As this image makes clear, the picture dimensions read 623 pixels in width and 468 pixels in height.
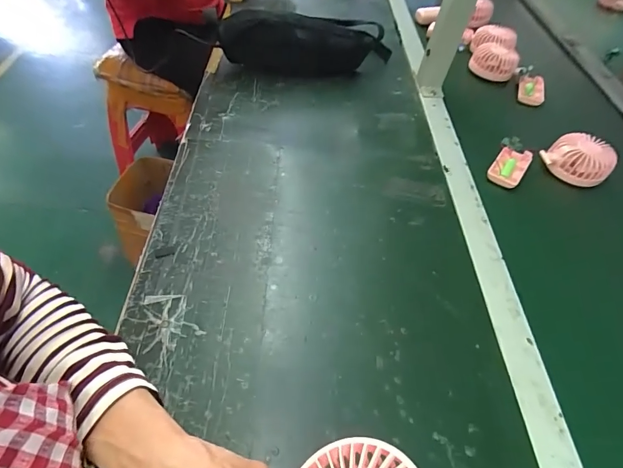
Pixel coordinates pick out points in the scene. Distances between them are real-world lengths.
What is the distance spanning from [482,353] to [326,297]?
0.570 ft

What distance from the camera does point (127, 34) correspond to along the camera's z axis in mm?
887

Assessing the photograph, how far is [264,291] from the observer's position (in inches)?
16.43

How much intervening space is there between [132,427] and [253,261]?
222 millimetres

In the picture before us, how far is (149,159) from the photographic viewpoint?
1.07 m

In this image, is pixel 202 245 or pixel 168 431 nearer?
pixel 168 431

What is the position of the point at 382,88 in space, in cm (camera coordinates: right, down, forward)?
(13.2, -27.5, 71.2)

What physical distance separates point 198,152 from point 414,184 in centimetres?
32.3

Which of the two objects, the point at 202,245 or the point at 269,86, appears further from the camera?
the point at 269,86

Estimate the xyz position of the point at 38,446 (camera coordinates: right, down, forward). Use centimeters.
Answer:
(-15.8, 12.2, 20.6)

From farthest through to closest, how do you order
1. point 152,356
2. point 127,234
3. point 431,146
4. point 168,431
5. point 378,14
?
point 127,234, point 378,14, point 431,146, point 152,356, point 168,431

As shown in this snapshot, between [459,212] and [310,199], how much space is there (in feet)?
0.71

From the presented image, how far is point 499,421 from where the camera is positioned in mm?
361

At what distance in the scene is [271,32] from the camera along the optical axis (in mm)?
656

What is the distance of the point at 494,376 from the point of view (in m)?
0.39

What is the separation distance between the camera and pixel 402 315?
1.378 ft

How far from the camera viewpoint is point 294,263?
44.8 cm

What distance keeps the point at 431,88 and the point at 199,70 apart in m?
0.54

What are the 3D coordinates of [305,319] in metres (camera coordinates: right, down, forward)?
(-0.007, 0.093, 0.406)

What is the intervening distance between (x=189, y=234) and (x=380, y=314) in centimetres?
24.7

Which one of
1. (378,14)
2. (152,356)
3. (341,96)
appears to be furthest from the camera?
(378,14)

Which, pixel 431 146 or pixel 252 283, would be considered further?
pixel 431 146

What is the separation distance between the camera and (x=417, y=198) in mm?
540
